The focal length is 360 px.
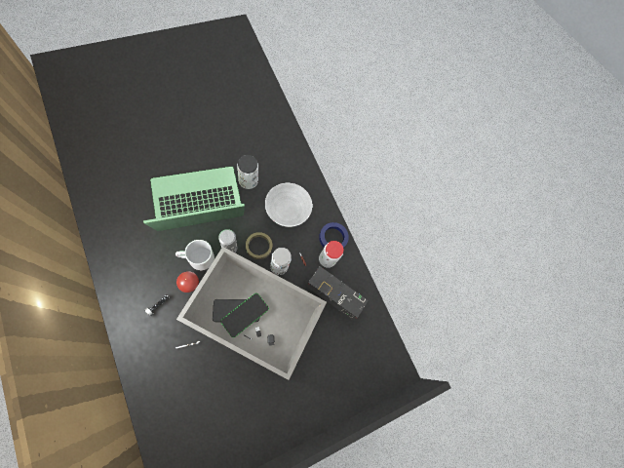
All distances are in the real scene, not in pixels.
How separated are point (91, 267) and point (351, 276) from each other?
2.919 ft

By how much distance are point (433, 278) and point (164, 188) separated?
1472 millimetres

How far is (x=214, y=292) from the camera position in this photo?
1.235 m

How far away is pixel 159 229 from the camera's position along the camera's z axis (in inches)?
49.19

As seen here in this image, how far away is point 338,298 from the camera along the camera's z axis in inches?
48.23

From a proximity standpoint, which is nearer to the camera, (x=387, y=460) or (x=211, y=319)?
(x=211, y=319)

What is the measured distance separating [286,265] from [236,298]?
0.726 ft

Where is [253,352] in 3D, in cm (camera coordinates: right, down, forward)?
(-19.1, 39.0, 119.3)

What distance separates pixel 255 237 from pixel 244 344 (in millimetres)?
376

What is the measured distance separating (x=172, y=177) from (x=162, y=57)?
0.572 m

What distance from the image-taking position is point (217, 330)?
3.932ft

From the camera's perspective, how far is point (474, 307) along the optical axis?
2.013m

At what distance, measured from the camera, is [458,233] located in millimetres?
2148

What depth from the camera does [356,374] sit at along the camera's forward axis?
122.1cm

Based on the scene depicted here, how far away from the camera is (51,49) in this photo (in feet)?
7.015

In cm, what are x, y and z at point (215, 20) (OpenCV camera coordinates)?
(-42.9, -95.1, 161.6)

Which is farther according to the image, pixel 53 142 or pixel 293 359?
pixel 53 142

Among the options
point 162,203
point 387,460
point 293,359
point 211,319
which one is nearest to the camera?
point 293,359

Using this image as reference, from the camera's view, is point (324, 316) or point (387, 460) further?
point (387, 460)

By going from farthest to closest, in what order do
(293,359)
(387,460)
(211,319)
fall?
(387,460)
(211,319)
(293,359)

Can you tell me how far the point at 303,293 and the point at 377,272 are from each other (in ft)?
3.017

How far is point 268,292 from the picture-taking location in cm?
126.3

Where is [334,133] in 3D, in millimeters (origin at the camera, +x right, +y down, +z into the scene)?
(142, -626, 2246)
